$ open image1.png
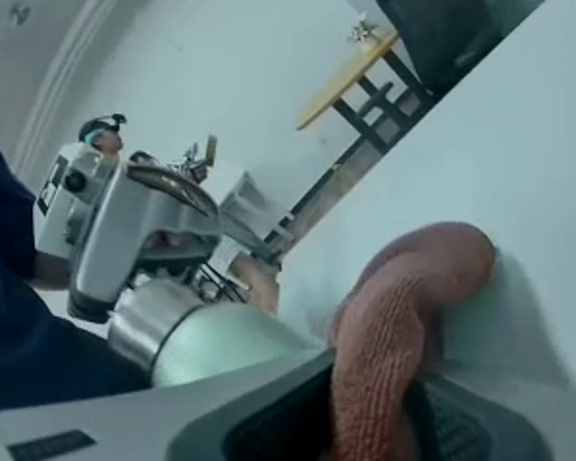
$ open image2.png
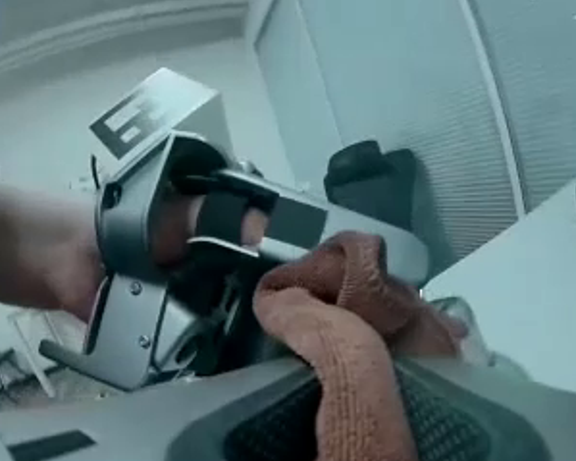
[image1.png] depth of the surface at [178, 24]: 2.32 metres
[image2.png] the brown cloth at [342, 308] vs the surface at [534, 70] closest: The brown cloth at [342, 308]
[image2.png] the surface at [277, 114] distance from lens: 2.58 metres
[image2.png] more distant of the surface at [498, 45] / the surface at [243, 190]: The surface at [498, 45]
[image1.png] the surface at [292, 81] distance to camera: 2.42 metres
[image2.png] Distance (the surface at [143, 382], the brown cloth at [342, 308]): 0.09 metres
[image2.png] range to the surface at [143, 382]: 0.12 metres
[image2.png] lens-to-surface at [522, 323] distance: 0.24 metres
